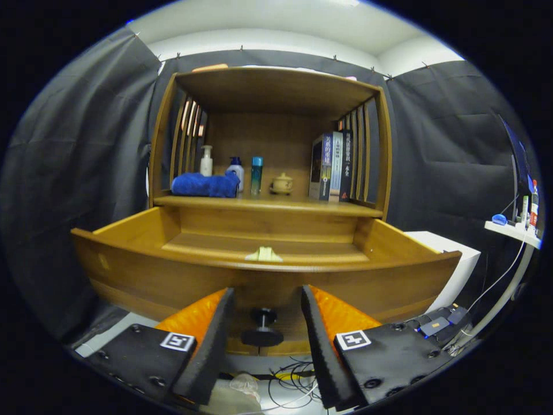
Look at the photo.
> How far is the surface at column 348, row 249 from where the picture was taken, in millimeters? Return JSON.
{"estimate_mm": 453}
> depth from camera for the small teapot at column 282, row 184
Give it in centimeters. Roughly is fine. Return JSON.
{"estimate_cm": 65}
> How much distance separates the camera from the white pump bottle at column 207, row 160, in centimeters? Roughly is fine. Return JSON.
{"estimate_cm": 62}
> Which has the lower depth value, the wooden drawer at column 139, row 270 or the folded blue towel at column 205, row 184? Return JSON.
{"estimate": "wooden drawer"}
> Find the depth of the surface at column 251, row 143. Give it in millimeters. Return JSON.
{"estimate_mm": 693}
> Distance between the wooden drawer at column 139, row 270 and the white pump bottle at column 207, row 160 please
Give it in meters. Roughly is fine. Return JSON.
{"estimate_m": 0.56}
